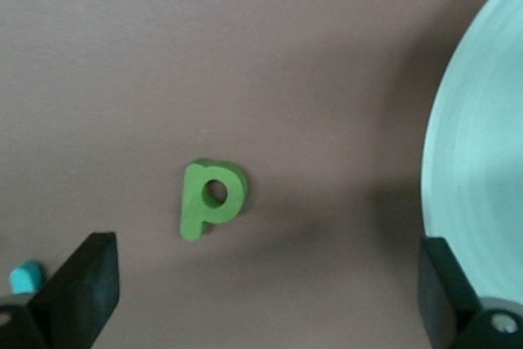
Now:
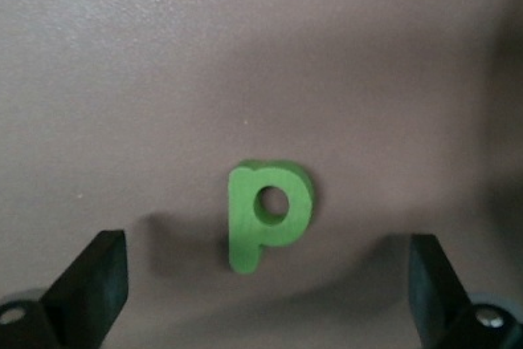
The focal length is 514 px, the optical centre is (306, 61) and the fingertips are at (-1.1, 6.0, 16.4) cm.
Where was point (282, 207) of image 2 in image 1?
[222, 195]
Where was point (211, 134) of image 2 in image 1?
[176, 137]
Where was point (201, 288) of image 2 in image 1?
[158, 248]
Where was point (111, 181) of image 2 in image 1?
[99, 163]
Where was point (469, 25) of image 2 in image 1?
[374, 75]
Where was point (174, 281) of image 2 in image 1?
[138, 242]
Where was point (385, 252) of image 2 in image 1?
[293, 234]
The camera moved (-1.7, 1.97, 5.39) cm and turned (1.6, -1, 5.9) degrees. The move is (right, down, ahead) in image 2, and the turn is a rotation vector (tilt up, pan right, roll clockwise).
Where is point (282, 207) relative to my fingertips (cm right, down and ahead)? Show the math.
Same point in image 1: (222, 195)
Lens distortion: small
Corrected for the turn = (222, 195) rotated by (-1.6, 1, -5.9) degrees = (246, 218)
Shift in x = 246 - 282 = -36 px
Pixels from centre = 246 - 306 = -60 px
Depth = (focal length * move right - pixels from centre * move ahead) / shift = (514 * (-1.7) - (-60) * 5.39) / (-36) = (-873.8 - (-323.4)) / (-36) = -550.4 / (-36) = 15.3 cm
Right of the camera = (x - centre x) * depth / focal length = (282 - 306) * 15.3 / 514 = -0.7 cm
Down from the camera = (y - centre y) * depth / focal length = (207 - 61) * 15.3 / 514 = 4.3 cm
Offset = (right, down, depth) - fingertips = (-0.7, 4.3, 15.3) - (-1.1, 6.0, 16.4) = (0.4, -1.7, -1.1) cm
Between the fingers? maybe
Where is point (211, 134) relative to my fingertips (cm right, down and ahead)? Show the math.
Same point in image 1: (176, 137)
Lens distortion: small
Corrected for the turn = (176, 137) rotated by (-1.6, 1, -5.9) degrees = (194, 164)
Shift in y = 164 - 134 = 30 px
Pixels from centre = 164 - 61 = 103 px
Depth = (focal length * move down - pixels from centre * move ahead) / shift = (514 * 1.97 - 103 * 5.39) / 30 = (1012.58 - 555.17) / 30 = 457.41 / 30 = 15.2 cm
Right of the camera = (x - centre x) * depth / focal length = (211 - 306) * 15.2 / 514 = -2.8 cm
Down from the camera = (y - centre y) * depth / focal length = (134 - 61) * 15.2 / 514 = 2.2 cm
Offset = (right, down, depth) - fingertips = (-2.8, 2.2, 15.2) - (-1.1, 6.0, 16.4) = (-1.7, -3.8, -1.2) cm
Between the fingers? no
